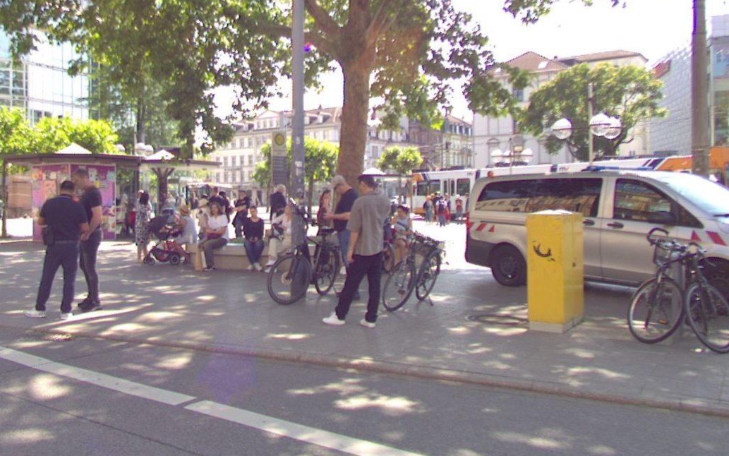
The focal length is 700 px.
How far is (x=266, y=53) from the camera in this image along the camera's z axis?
58.0ft

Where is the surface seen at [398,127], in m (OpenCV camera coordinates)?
(0.82, -2.52, 18.49)

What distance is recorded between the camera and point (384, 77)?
18211 millimetres

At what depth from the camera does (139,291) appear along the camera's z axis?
10.8m

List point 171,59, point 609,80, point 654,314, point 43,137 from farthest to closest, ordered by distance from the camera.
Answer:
point 609,80, point 43,137, point 171,59, point 654,314

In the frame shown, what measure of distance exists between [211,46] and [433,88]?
15.9 feet

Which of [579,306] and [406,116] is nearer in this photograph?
[579,306]

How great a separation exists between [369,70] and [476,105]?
117 inches

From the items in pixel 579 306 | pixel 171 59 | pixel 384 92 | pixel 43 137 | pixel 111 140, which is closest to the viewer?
pixel 579 306

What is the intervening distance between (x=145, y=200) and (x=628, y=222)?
968cm

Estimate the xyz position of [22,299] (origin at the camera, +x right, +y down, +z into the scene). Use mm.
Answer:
(-4888, 1028, 9493)

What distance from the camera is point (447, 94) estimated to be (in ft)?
50.4

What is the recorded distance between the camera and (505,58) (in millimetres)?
15213

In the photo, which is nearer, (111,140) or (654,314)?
(654,314)

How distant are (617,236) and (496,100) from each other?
15.0ft

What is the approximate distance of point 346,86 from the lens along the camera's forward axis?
16.1 meters

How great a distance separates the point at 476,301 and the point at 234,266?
18.8 ft

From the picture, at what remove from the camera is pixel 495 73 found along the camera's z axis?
1528 cm

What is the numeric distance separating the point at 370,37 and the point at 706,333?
9493mm

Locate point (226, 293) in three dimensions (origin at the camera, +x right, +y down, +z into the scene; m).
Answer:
(-2.10, 0.98, 10.66)

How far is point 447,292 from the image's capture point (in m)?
11.3

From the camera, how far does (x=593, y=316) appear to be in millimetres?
9333

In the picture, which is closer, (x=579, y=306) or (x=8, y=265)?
(x=579, y=306)
